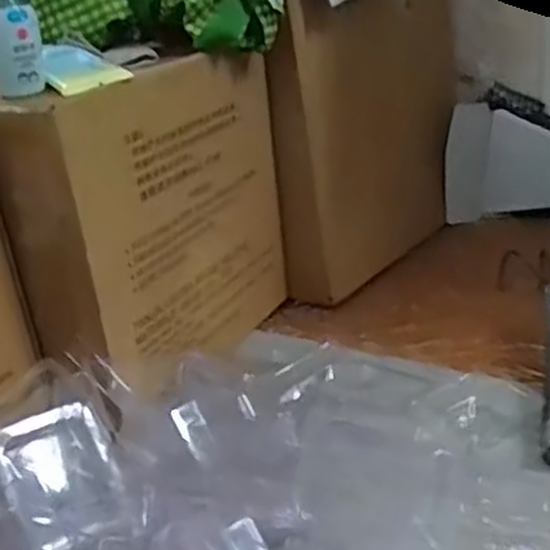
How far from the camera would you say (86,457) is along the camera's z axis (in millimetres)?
541

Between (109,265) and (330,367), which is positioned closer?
(109,265)

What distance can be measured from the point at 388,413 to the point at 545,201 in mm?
506

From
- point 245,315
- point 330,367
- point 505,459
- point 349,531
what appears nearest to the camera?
point 349,531

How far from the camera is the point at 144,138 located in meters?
0.609

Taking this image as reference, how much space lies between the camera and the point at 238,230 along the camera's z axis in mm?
749

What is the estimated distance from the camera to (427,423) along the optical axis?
0.597m

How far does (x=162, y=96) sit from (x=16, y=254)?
0.543ft

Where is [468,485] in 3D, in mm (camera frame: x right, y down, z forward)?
(130, 141, 536)

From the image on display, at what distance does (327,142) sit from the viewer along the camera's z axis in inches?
30.92

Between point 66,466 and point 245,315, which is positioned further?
point 245,315

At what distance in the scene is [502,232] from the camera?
3.358 ft

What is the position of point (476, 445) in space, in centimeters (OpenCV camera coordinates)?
(14.6, 12.4, 58.1)

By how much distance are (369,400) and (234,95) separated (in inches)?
11.73

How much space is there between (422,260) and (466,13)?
32.4 cm

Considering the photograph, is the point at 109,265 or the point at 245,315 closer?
the point at 109,265

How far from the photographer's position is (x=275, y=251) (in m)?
0.821

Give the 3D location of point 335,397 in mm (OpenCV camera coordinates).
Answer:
(46, 93, 608)

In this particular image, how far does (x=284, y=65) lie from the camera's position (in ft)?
2.450

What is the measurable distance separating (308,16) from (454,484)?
438 mm

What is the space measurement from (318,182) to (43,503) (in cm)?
41.2

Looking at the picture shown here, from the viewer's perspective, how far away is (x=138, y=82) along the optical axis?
0.589 m

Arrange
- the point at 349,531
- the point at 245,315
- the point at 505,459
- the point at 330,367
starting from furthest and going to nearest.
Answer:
1. the point at 245,315
2. the point at 330,367
3. the point at 505,459
4. the point at 349,531
